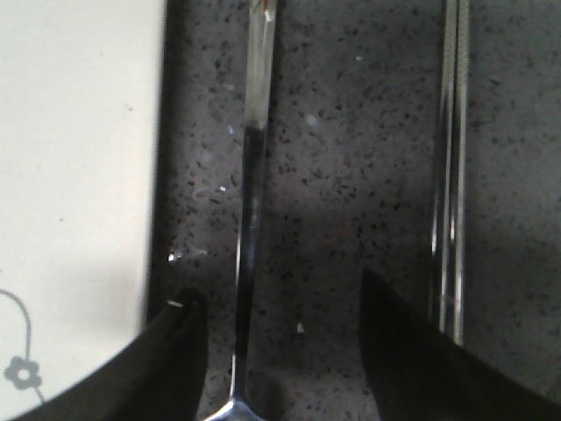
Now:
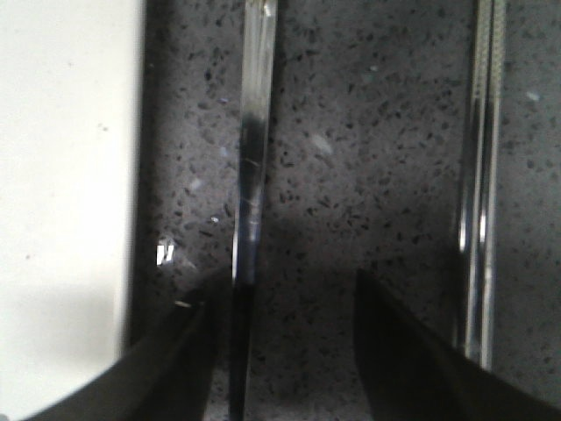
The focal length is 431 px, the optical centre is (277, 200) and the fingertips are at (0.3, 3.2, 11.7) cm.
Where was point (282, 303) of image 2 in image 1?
[281, 262]
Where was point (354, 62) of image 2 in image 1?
[342, 53]
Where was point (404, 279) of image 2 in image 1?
[386, 241]
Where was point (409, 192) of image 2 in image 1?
[390, 165]
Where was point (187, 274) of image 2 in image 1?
[198, 236]
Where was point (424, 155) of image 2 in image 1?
[403, 133]
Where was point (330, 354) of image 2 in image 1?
[322, 309]
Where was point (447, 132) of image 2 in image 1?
[422, 112]
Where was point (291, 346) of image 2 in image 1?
[288, 301]
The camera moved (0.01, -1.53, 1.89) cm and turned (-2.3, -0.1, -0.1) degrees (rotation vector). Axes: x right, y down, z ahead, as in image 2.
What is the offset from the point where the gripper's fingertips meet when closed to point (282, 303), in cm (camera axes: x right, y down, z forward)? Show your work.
Match in image 1: (281, 262)
Lens distortion: small
Without the rotation = (281, 262) rotated by (2.3, 0.1, 0.1) degrees = (282, 244)
Parallax in y = 244 − 303 = -59 px
Pixels from centre = 244 − 200 = 44 px
Depth = (focal length × move down − pixels from centre × move ahead) ÷ parallax = (431 × (-1.53) − 44 × 1.89) ÷ (-59) = (-659.43 − 83.16) ÷ (-59) = -742.59 ÷ (-59) = 12.6 cm
Right of the camera = (x − centre x) × depth ÷ focal length = (282 − 277) × 12.6 ÷ 431 = 0.1 cm
Down from the camera = (y − centre y) × depth ÷ focal length = (303 − 200) × 12.6 ÷ 431 = 3.0 cm
Offset = (right, down, depth) − fingertips = (0.1, 3.0, 12.6) − (0.3, 3.2, 11.7) = (-0.2, -0.2, 0.9) cm
Between the fingers? maybe
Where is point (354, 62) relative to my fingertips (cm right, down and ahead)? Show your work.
Match in image 1: (342, 53)
Lens distortion: small
Without the rotation = (342, 53) rotated by (2.3, 0.1, 0.1) degrees = (344, 33)
Parallax in y = 33 − 62 = -29 px
Pixels from centre = 33 − 200 = -167 px
Depth = (focal length × move down − pixels from centre × move ahead) ÷ parallax = (431 × (-1.53) − (-167) × 1.89) ÷ (-29) = (-659.43 − (-315.63)) ÷ (-29) = -343.8 ÷ (-29) = 11.9 cm
Right of the camera = (x − centre x) × depth ÷ focal length = (354 − 277) × 11.9 ÷ 431 = 2.1 cm
Down from the camera = (y − centre y) × depth ÷ focal length = (62 − 200) × 11.9 ÷ 431 = -3.8 cm
Offset = (right, down, depth) − fingertips = (2.1, -3.8, 11.9) − (0.3, 3.2, 11.7) = (1.8, -7.0, 0.2) cm
Between the fingers? no
